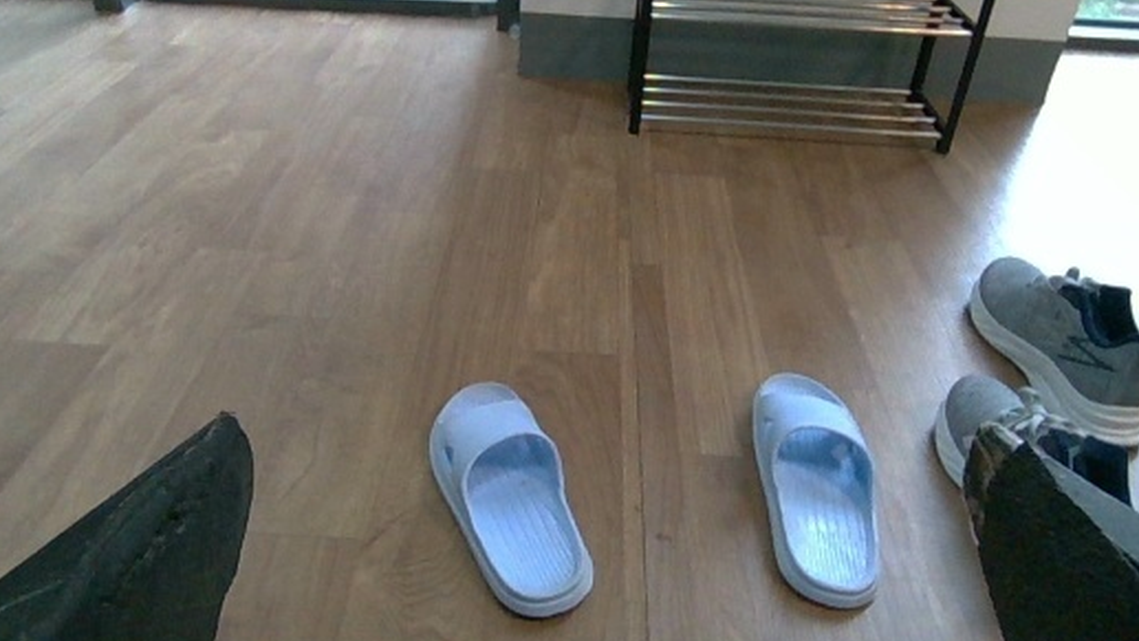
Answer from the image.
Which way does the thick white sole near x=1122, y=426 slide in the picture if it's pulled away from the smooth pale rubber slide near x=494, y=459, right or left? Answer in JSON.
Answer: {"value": "right"}
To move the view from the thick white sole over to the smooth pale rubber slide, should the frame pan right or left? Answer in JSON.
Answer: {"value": "left"}
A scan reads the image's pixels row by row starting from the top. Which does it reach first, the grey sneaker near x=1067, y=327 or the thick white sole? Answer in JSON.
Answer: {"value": "the grey sneaker"}
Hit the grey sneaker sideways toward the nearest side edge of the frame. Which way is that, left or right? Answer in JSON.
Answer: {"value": "right"}
